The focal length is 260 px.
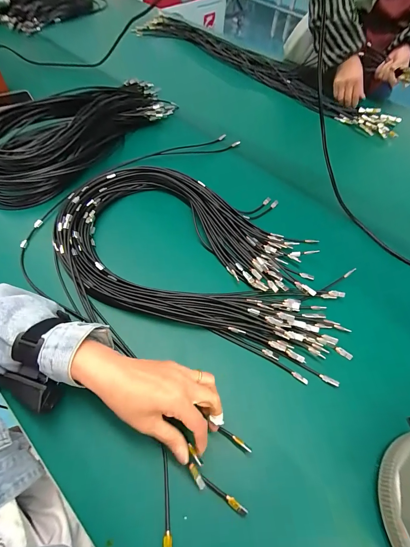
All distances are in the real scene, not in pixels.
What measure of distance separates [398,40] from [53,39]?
1.16 metres

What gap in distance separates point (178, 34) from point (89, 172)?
2.996ft

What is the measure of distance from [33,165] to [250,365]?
54.3 cm

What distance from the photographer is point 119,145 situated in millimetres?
634

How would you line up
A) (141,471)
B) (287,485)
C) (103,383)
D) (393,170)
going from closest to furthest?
(103,383), (141,471), (287,485), (393,170)

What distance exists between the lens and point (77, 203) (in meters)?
0.49

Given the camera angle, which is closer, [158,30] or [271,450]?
[271,450]

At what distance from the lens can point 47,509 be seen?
301mm

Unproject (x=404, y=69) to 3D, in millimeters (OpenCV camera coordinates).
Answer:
(556, -563, 760)

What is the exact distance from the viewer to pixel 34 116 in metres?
0.61

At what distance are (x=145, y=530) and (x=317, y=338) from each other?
307mm

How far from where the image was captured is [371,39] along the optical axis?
83.1 centimetres

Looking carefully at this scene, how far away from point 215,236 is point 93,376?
12.09 inches

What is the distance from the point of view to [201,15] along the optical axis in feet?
6.15

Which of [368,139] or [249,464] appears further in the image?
[368,139]

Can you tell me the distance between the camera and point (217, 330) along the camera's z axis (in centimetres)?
38.3

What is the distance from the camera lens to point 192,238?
592 millimetres

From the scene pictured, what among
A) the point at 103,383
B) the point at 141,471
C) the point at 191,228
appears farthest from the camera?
the point at 191,228

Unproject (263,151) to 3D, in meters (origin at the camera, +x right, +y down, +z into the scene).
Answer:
(0.157, -0.324, 0.720)

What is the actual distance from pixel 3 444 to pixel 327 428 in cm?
38.5

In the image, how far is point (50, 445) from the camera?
29.4cm

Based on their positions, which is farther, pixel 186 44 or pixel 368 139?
pixel 186 44

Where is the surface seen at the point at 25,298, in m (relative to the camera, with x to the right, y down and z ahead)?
(-0.218, 0.031, 0.317)
